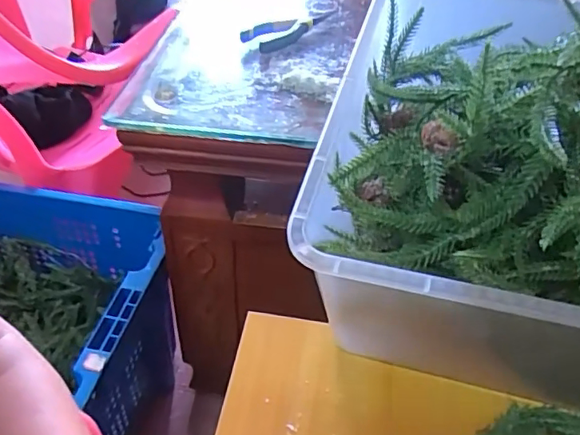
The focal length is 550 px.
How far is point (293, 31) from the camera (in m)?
0.692
